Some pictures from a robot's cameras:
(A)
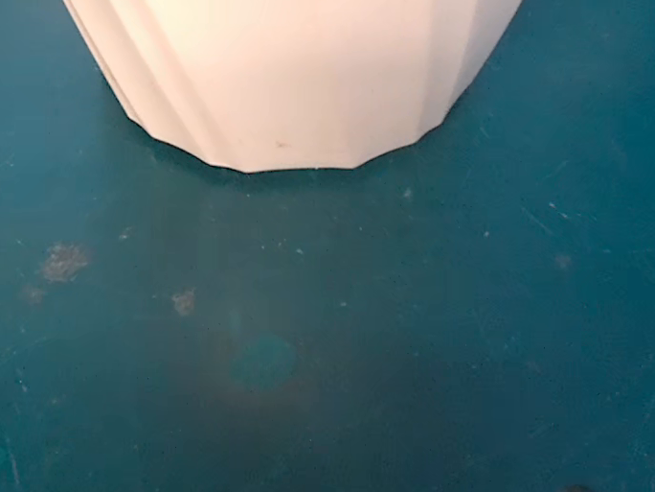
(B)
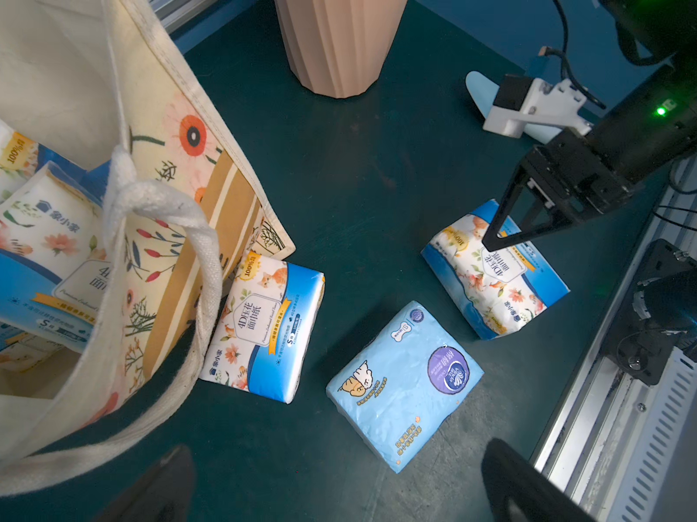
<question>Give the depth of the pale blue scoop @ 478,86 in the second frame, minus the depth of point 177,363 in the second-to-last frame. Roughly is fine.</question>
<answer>315 millimetres</answer>
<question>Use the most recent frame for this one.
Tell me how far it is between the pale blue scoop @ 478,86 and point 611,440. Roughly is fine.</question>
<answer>497 millimetres</answer>
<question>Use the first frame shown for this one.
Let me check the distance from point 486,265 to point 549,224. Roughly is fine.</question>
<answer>28 millimetres</answer>
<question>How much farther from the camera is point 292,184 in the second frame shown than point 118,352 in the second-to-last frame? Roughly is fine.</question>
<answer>233 millimetres</answer>
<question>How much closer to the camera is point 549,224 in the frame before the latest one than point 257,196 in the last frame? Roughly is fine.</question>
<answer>56 millimetres</answer>
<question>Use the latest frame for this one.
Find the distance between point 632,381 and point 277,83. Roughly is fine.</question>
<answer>630 millimetres</answer>
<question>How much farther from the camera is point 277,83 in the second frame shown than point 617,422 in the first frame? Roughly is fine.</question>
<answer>281 millimetres</answer>
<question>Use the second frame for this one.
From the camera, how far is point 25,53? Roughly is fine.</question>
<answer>221 millimetres</answer>
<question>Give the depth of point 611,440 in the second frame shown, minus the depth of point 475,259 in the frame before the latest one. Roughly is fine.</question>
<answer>140 millimetres</answer>
